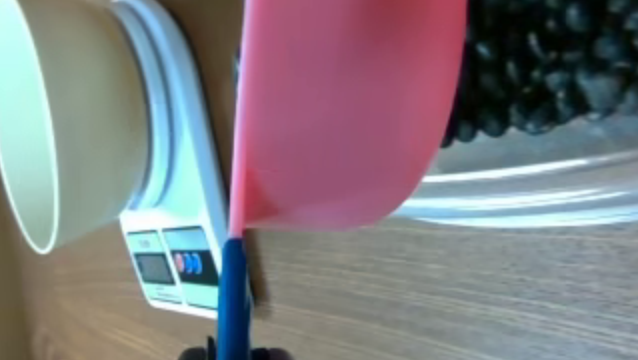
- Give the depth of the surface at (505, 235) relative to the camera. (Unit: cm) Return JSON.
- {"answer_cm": 24.0}
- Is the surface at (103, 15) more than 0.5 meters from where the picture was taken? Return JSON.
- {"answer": false}
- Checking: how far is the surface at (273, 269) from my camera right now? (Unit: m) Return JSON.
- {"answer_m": 0.371}
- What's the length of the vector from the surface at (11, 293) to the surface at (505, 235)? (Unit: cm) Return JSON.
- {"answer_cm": 103.6}
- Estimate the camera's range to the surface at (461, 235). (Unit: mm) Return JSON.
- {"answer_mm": 257}
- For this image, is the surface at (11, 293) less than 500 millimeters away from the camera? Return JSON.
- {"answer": false}
